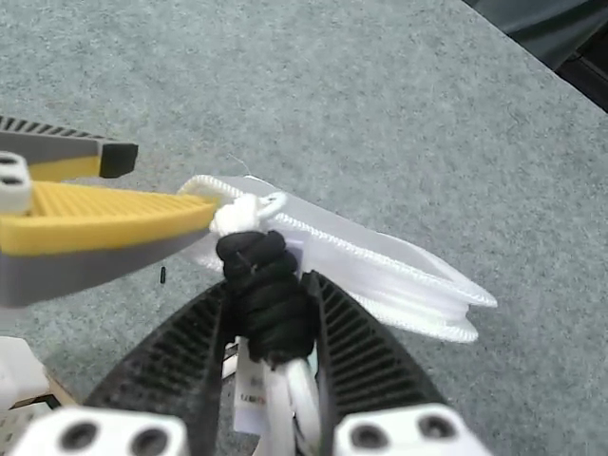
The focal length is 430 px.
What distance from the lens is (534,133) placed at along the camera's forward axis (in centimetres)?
39.6

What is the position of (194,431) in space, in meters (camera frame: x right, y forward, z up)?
(-0.019, 0.077, -0.037)

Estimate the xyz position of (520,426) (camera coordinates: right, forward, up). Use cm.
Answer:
(16.0, 31.5, -14.7)

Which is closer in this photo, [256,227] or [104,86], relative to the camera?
[256,227]

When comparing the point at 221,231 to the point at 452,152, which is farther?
the point at 452,152

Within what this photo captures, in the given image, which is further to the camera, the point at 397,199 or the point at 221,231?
the point at 397,199

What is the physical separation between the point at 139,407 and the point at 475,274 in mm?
317

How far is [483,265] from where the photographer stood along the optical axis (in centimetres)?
35.1

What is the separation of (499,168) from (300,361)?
1.084 ft

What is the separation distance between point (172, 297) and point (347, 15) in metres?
0.308

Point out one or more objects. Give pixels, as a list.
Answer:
- small white ring (272, 201)
- black knotted cord (261, 252)

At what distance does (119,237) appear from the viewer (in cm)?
10.5

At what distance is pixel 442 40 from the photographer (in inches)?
16.54

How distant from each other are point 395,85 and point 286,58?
0.340 feet

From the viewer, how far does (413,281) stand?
156 mm

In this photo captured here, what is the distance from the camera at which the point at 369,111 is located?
389 millimetres

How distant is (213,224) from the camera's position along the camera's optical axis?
0.446 ft

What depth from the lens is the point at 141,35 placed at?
0.393 metres
